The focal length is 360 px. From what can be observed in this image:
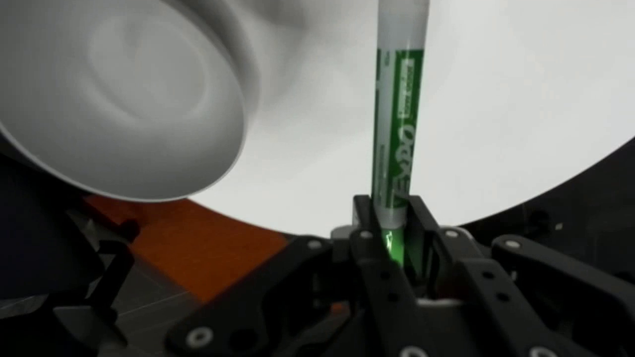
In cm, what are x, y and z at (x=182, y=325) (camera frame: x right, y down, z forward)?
(-3.3, 3.4, 8.7)

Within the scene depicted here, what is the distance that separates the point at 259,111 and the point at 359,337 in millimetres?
274

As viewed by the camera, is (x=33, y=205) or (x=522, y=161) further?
(x=33, y=205)

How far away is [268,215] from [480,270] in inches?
13.52

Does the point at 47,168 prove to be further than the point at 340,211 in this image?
No

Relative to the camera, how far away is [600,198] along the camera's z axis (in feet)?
4.619

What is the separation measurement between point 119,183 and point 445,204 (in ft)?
1.106

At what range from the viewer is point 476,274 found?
0.097m

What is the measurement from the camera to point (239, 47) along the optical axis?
292 mm

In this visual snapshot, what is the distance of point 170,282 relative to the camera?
1740 millimetres

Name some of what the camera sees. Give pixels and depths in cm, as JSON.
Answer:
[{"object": "bowl", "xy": [144, 153], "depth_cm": 31.9}]

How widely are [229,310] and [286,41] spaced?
0.807 ft

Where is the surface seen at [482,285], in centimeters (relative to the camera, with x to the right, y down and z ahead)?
(4.1, 2.7, 9.3)

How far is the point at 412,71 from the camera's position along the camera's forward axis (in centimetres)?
13.0

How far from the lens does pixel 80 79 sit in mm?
285

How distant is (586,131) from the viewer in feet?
1.197

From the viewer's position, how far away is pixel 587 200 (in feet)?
4.619

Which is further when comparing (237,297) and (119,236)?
(119,236)
